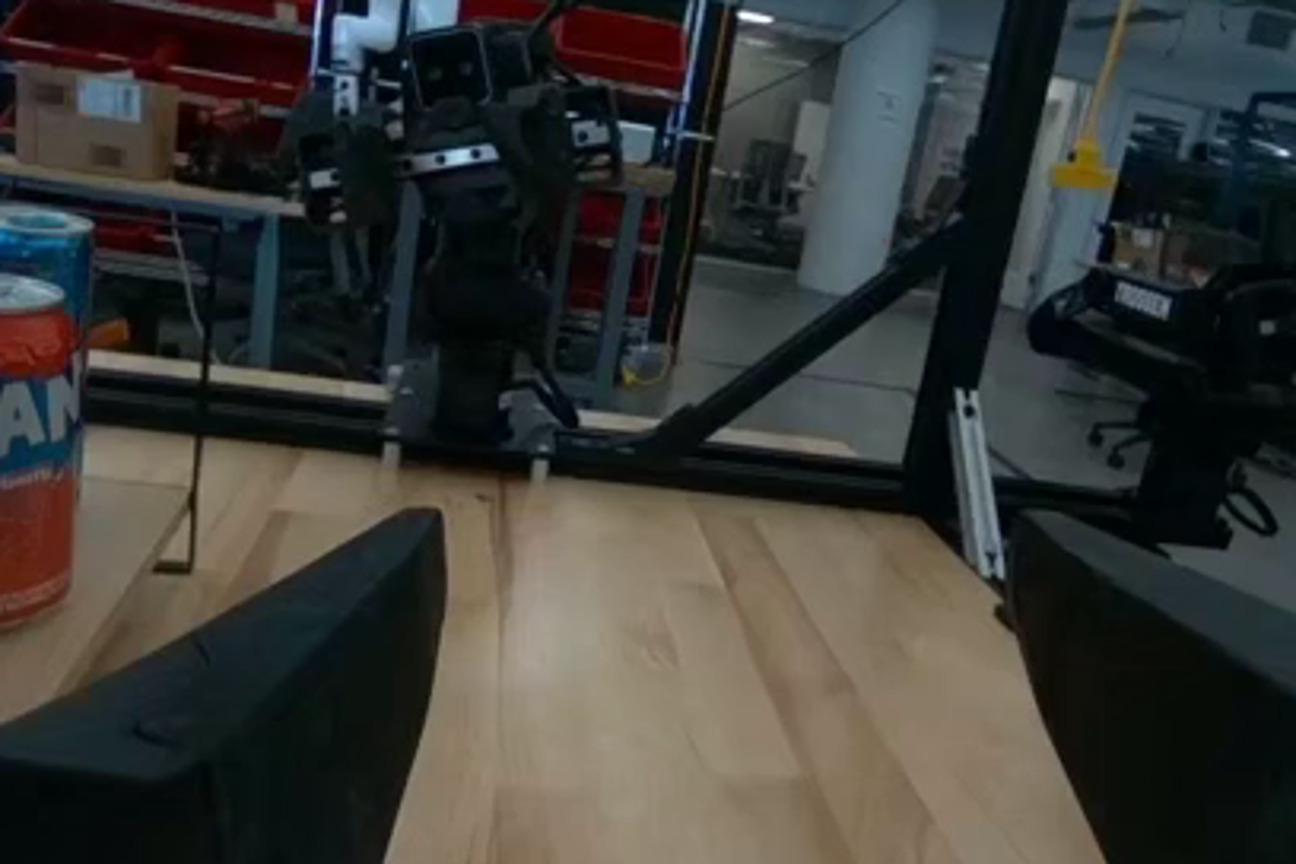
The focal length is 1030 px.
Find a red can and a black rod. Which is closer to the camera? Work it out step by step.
Red can: at (23, 411), depth ≈ 35.2 cm
Black rod: at (1018, 65), depth ≈ 73.8 cm
Depths: 35.2 < 73.8
Answer: red can
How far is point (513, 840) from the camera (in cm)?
38.2
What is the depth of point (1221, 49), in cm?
487.4
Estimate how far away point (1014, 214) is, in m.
0.77
